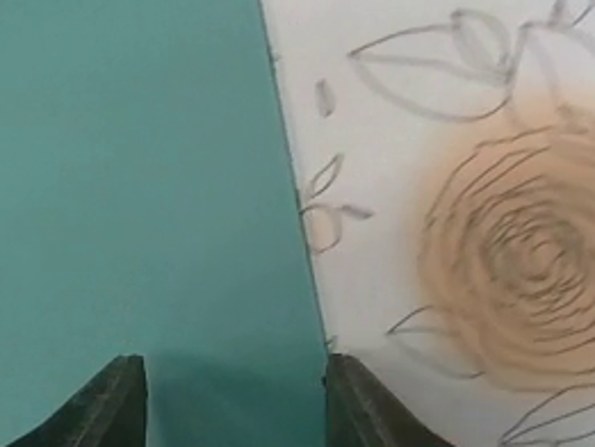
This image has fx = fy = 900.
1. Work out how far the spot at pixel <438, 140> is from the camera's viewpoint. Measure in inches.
5.7
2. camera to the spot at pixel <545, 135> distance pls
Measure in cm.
13.9
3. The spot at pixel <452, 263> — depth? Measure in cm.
14.5
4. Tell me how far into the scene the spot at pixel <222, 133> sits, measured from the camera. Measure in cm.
15.6
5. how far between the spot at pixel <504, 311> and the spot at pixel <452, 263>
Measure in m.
0.011
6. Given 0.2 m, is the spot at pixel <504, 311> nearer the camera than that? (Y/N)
Y.
